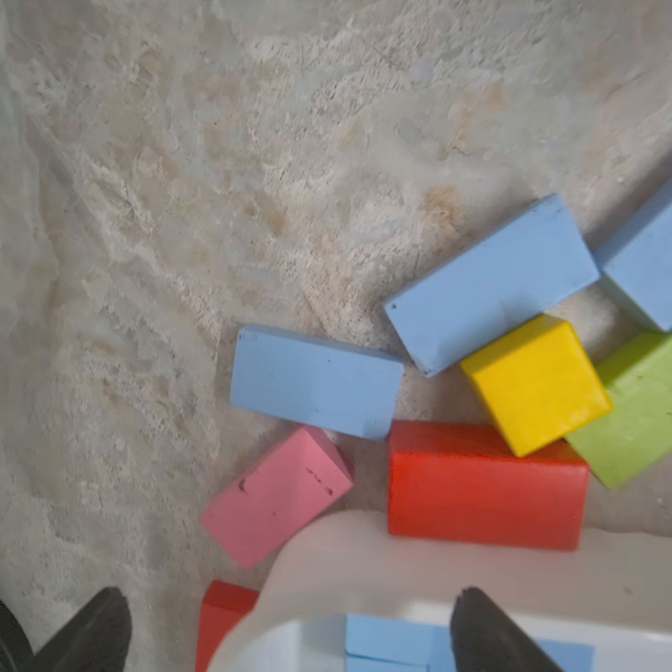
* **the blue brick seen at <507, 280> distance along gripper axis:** 6.8 centimetres
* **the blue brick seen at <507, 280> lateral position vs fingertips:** Right by 6.7 centimetres
